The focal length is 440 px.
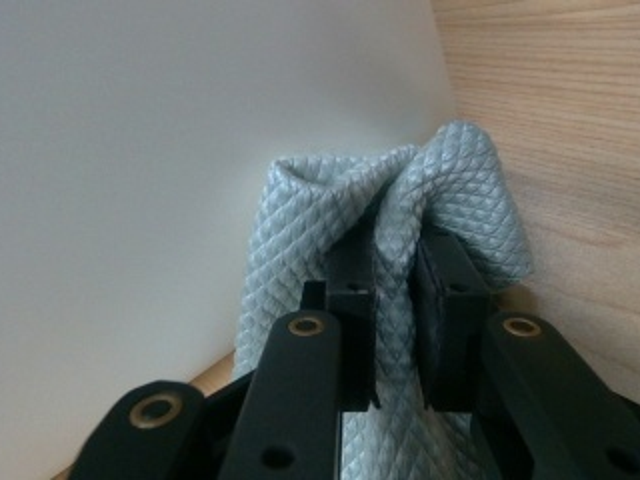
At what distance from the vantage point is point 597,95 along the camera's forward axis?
125 millimetres

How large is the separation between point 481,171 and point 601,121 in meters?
0.06

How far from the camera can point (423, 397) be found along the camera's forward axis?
82mm

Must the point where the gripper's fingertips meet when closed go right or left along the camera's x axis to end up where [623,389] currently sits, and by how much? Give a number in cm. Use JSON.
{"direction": "right", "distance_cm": 5.2}

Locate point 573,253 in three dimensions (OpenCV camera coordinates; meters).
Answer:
(0.066, 0.003, 0.109)

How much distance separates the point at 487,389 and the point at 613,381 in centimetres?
4.5

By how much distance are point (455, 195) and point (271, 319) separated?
0.05 m

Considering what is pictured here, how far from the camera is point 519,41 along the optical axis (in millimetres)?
147

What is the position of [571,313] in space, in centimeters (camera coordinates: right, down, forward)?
(6.2, 1.8, 10.4)

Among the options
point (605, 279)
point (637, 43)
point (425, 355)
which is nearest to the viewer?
point (425, 355)

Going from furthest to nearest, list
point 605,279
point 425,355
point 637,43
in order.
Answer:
point 637,43 → point 605,279 → point 425,355

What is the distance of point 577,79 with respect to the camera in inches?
5.15

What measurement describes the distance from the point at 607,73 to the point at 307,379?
0.13 meters

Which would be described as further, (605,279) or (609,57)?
(609,57)

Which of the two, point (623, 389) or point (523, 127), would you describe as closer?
point (623, 389)

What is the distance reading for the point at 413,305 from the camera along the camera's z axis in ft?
0.29

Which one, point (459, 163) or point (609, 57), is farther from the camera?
point (609, 57)

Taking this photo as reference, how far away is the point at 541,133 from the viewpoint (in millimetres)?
128

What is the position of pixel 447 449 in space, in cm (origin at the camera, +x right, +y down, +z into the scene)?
(2.5, 4.1, 8.3)

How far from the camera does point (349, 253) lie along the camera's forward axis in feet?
0.29

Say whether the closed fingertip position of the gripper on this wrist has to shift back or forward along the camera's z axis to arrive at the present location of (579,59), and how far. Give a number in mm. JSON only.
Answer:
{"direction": "forward", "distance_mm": 22}

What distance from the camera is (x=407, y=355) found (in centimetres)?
8.6

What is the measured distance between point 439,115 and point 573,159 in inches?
1.83

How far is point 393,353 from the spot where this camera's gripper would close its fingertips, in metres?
0.03

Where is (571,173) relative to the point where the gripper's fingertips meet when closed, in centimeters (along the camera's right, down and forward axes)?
(5.6, -2.5, 0.7)

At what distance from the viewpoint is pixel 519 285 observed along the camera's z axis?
0.318 ft
